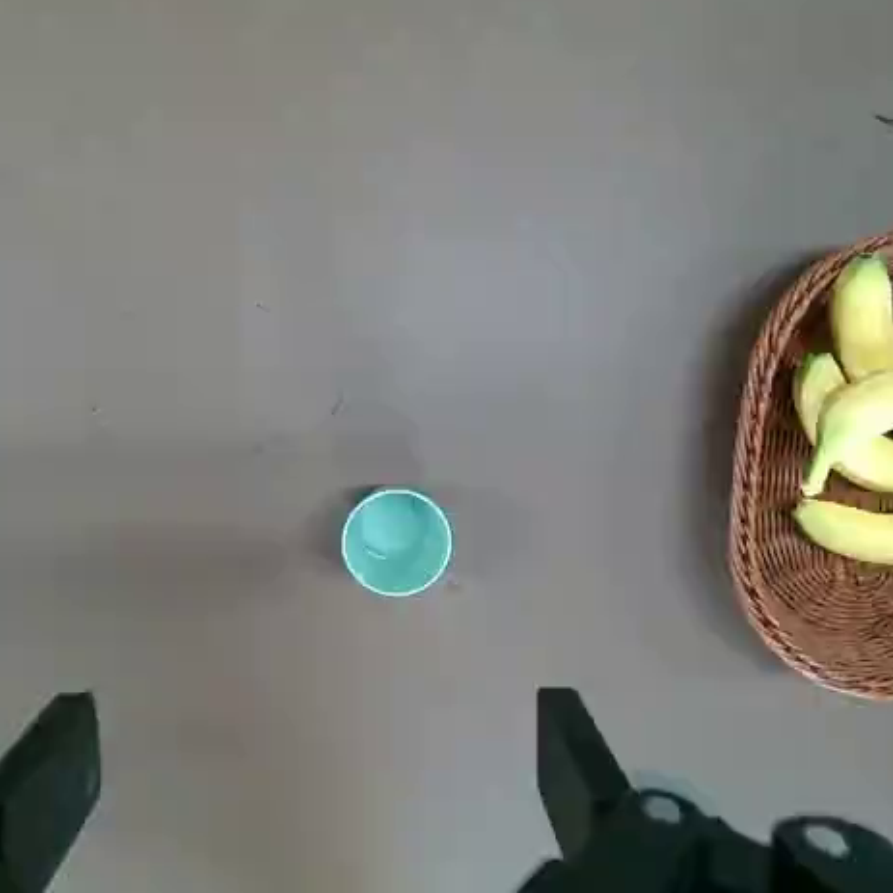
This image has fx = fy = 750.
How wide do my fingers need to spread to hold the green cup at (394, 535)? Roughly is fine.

8 centimeters

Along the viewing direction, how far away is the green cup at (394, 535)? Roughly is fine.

60 centimeters

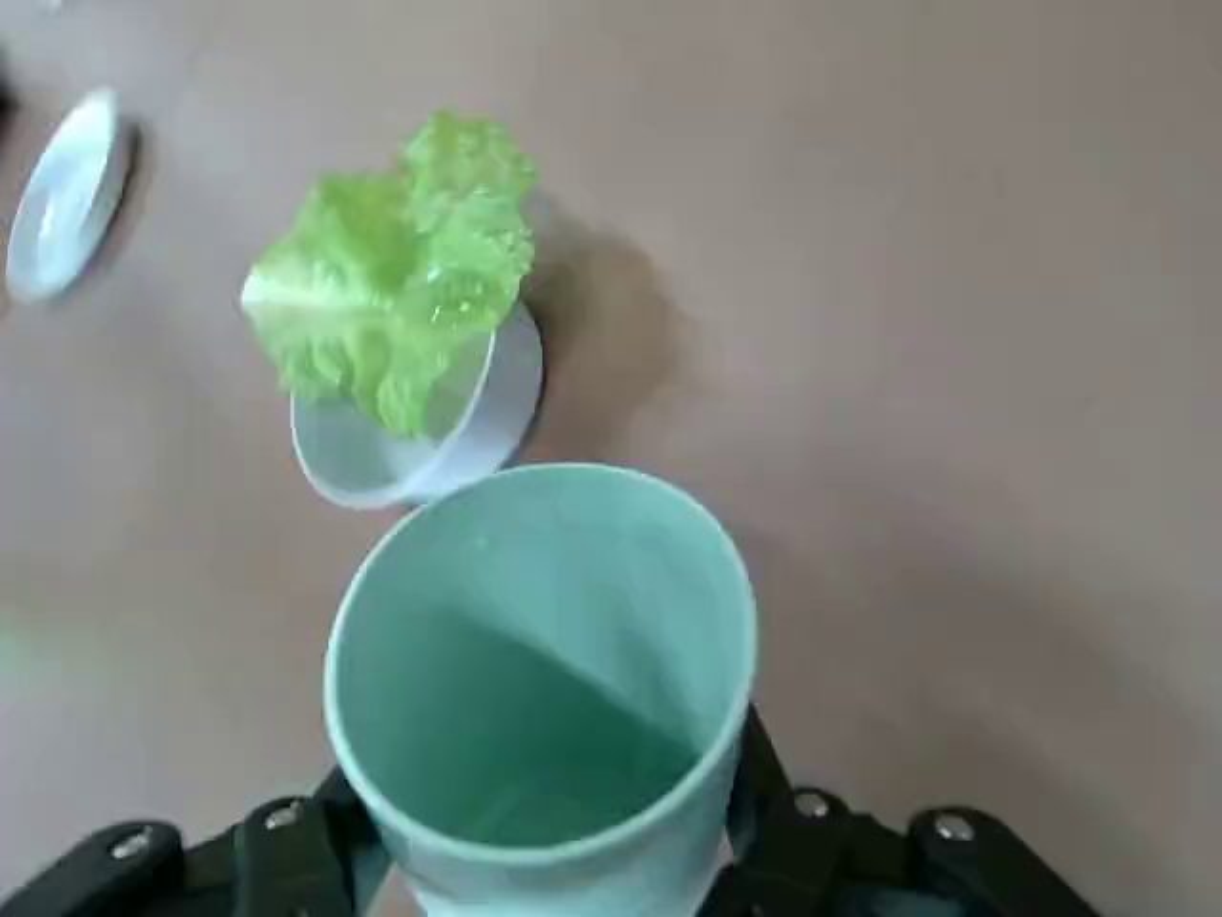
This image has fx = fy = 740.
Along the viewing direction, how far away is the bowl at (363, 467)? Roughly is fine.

31 centimeters

